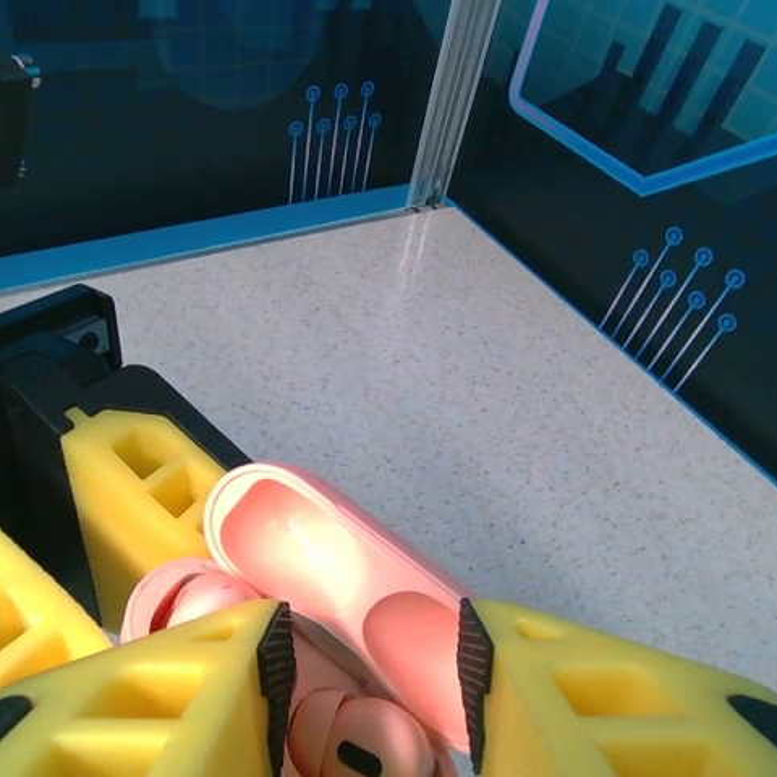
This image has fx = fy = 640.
Q: Let me know the length of the pink rounded-square plastic charging case seen at (280, 526). No need to be exact. Spell it out.
A: forty-four millimetres
Q: Depth reading at the pink rounded-square plastic charging case seen at (280, 526)? No need to be exact. Spell it out.
A: one hundred three millimetres
Q: Determine whether the pink rounded-square plastic charging case seen at (280, 526) is narrower than 40 millimetres. Write 1 for yes and 0 for no.
A: 1
Q: Give the depth of the pink earbud seen at (345, 735) relative to the camera. No need to be exact. Spell it out.
A: ninety-three millimetres
